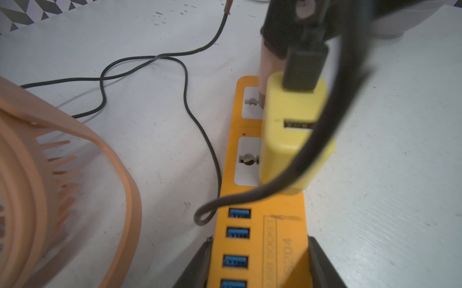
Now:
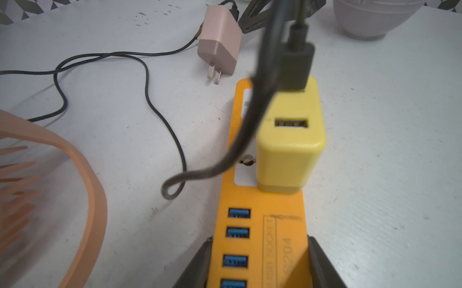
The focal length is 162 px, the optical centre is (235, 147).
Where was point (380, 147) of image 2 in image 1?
[407, 145]
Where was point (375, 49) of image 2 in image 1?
[395, 47]
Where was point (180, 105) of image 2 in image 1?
[204, 102]
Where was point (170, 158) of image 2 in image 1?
[199, 154]
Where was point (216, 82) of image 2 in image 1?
hidden
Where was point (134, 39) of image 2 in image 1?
[153, 38]
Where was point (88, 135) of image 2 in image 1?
[116, 131]
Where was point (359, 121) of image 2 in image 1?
[384, 119]
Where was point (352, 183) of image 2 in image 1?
[381, 180]
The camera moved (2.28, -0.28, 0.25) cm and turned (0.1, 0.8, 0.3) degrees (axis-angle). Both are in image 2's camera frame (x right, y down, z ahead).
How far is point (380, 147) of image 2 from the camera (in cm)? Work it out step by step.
In image 1: (407, 145)
Lens distortion: small
Corrected for the turn = (407, 145) rotated by (-0.1, -0.8, -0.3) degrees = (402, 144)
Shift in x = 402 - 380 = 22 px
Pixels from centre = 402 - 235 = 167 px
Depth = (focal length · move right - pixels from centre · move ahead) / shift = (162 · 2.28 - 167 · 0.25) / 22 = (369.36 - 41.75) / 22 = 327.61 / 22 = 14.9 cm
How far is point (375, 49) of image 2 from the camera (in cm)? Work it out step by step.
In image 1: (395, 47)
Lens distortion: small, but non-square pixels can throw off triangulation
Estimated depth ≈ 21.9 cm
